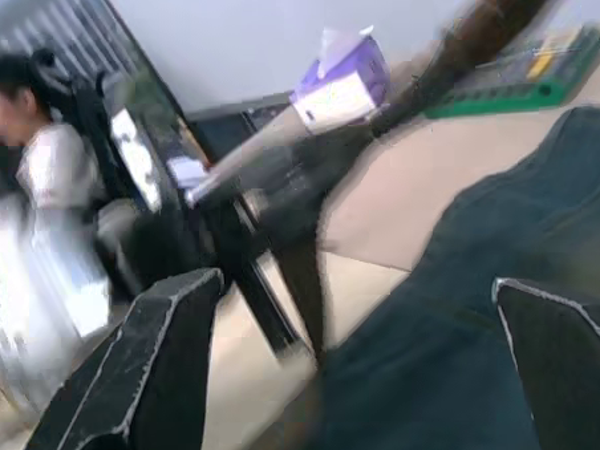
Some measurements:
d(the point at [110, 360], the point at [567, 201]) (millimeters) = 326
estimated depth of the point at [567, 201] (millimeters) = 326
d(the point at [169, 312], the point at [264, 327]) (millimeters) = 183
dist the point at [594, 438] to the point at [68, 382] (millimeters) = 72
the point at [523, 92] camera distance (millimeters) = 455
depth reading for the point at [110, 360] (millimeters) = 69
